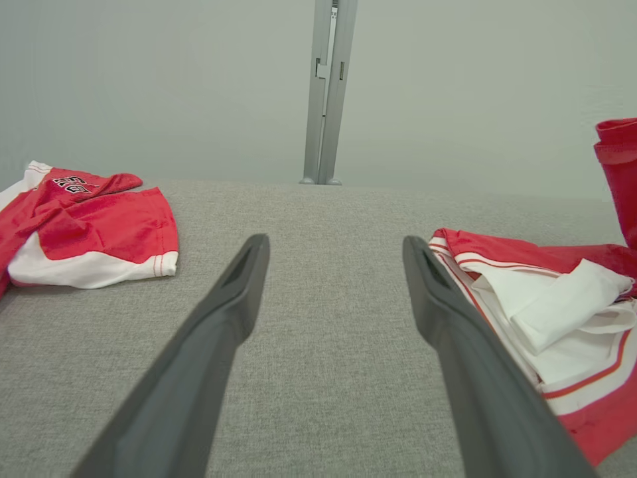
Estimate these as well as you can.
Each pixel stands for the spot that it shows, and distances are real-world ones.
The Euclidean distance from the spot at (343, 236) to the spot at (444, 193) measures 221 millimeters.
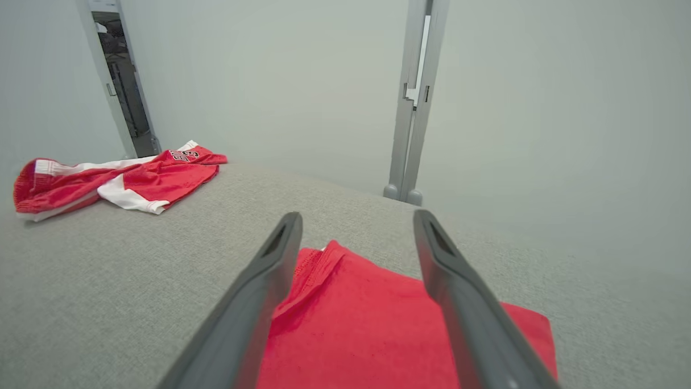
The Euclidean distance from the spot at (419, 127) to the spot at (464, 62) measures 164 millimeters.
